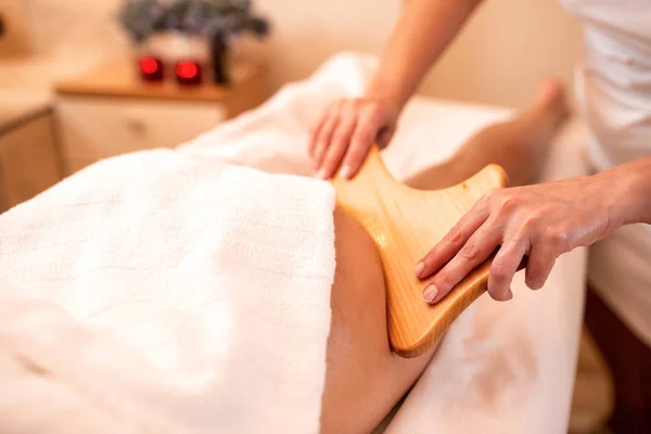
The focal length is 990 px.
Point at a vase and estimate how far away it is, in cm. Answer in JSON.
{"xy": [219, 59], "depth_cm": 245.5}
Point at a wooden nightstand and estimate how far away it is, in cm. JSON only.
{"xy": [144, 111], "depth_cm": 245.3}
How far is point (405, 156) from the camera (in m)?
1.868
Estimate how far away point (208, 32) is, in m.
2.400
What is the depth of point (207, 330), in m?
1.149
